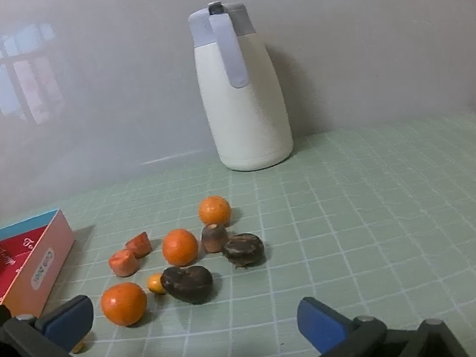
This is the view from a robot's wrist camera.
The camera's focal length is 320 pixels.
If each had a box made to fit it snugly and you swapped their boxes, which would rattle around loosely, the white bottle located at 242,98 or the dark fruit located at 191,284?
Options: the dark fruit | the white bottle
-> the dark fruit
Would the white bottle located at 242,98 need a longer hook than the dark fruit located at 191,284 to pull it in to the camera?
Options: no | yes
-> yes
